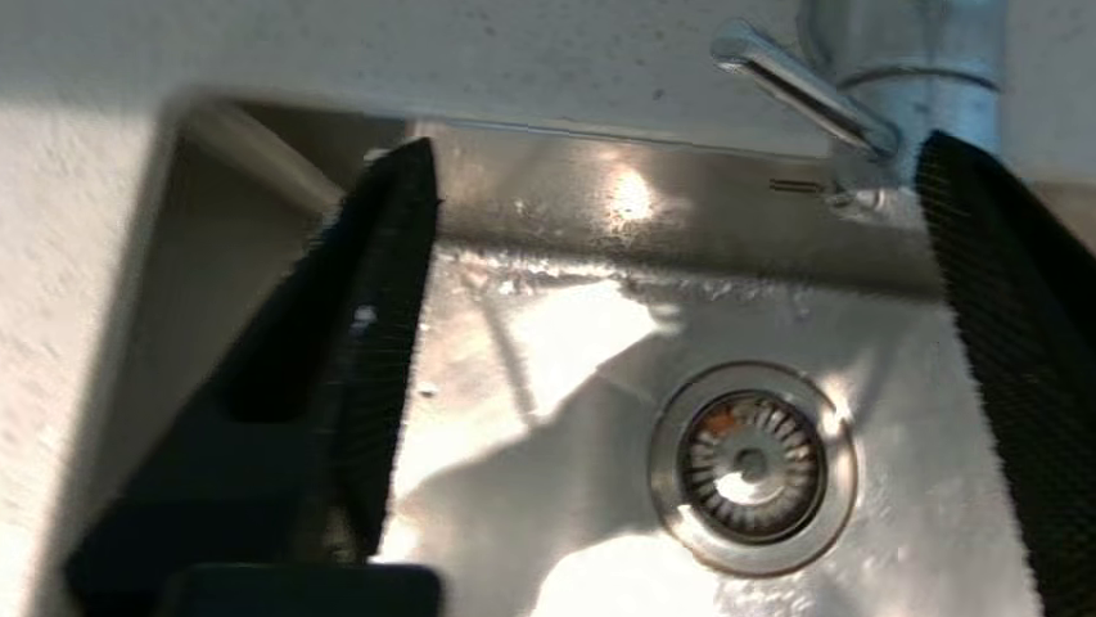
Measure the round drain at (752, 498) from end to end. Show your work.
Actual span ≈ 12.4 cm
Opposite edges: (752, 364), (752, 575)
Apparent span = 575 - 364 = 211 px
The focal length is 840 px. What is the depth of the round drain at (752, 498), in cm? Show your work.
Depth = focal length × actual span / apparent span = 840 × 12.4 / 211 = 49.4 cm
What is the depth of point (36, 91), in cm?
31.6
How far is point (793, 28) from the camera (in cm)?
33.5
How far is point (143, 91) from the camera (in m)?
0.32
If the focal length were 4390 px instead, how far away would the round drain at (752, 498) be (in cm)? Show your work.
Depth = focal length × actual span / apparent span = 4390 × 12.4 / 211 = 258.0 cm
